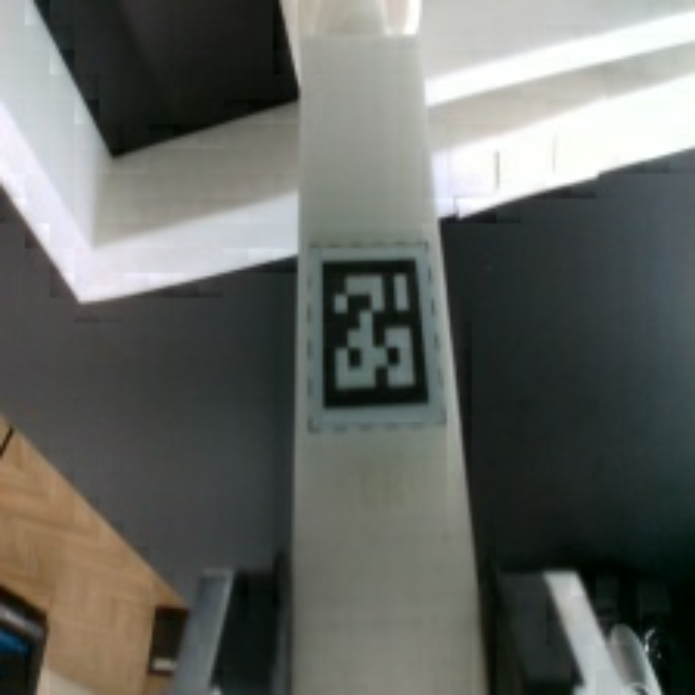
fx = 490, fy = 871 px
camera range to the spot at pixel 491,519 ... 415 mm
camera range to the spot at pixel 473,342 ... 289 mm
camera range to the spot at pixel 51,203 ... 193 mm
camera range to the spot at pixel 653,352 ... 289 mm
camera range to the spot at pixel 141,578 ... 2229 mm
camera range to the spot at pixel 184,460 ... 376 mm
